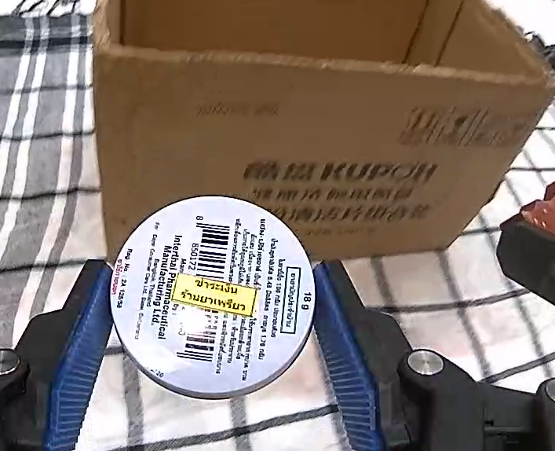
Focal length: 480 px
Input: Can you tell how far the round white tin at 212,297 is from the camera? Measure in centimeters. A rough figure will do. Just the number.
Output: 11
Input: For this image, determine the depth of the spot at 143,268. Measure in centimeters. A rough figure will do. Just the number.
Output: 11
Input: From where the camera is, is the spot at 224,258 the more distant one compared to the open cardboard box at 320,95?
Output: No.
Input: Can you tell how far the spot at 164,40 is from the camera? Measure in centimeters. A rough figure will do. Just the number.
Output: 31
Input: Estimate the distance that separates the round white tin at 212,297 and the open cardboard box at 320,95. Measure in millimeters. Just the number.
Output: 111
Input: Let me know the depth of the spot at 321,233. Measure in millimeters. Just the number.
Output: 279
